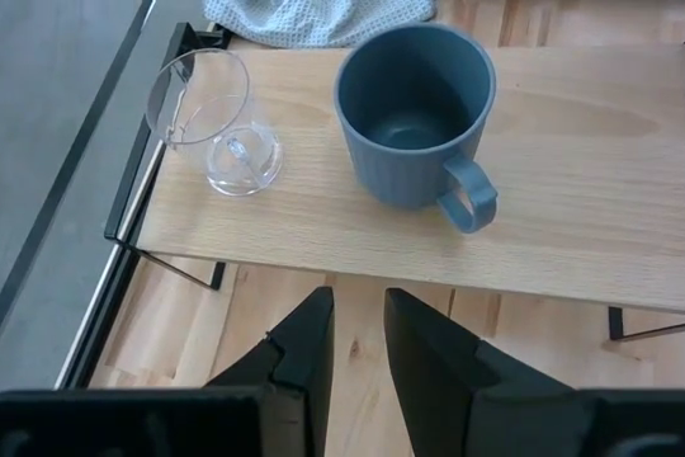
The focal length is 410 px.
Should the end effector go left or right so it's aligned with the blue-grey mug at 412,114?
Right
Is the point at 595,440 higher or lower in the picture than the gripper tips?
Lower
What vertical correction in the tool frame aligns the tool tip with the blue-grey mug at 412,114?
3.4 centimeters up
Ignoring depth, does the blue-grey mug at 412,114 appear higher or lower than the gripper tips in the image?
Higher
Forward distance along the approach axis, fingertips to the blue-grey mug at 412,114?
21.2 centimeters
